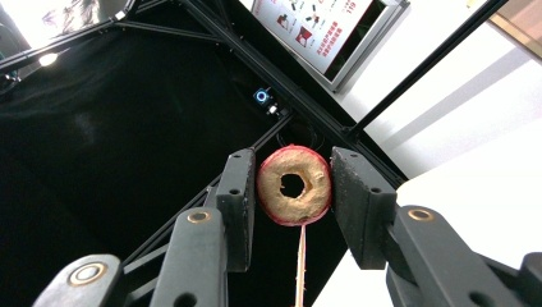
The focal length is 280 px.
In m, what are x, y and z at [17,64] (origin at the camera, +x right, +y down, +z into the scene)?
(-1.097, -0.383, 1.197)

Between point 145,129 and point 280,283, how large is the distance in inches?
36.53

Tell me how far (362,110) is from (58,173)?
5.172 feet

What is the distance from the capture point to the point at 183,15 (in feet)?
5.030

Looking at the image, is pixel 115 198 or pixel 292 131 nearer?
pixel 115 198

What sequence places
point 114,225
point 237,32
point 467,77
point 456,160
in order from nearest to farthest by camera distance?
point 456,160 → point 114,225 → point 467,77 → point 237,32

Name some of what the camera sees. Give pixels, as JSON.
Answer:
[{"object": "cored red fruit slice", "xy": [294, 186]}]

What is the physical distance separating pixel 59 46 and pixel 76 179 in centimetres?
63.8

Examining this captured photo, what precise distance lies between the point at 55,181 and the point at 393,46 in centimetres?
164.8

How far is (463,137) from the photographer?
1.411 meters

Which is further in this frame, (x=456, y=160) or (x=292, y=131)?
(x=292, y=131)

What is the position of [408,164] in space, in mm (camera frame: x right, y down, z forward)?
(847, 69, 1701)

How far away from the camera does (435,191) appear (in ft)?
1.409

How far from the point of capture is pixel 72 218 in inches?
42.44

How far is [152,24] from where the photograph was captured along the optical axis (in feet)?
4.674

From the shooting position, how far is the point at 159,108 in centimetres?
134.0

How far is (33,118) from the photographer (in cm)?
115.2

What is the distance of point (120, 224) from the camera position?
112.0cm
